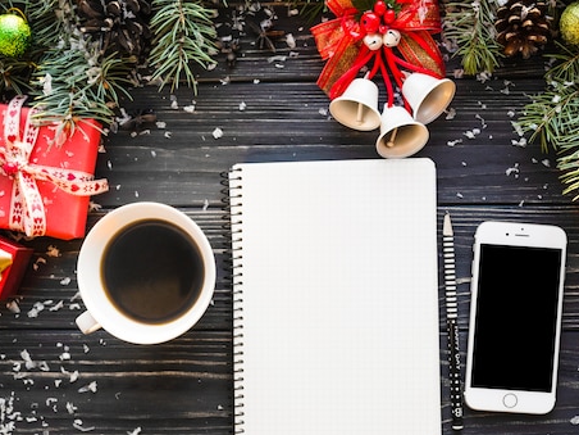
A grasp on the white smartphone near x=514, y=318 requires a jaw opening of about 6.5 centimetres.
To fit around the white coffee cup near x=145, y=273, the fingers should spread 9.7 centimetres.
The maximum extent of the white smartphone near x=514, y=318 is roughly 13.6 centimetres.
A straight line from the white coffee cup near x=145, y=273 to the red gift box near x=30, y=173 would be 11.4 centimetres long.
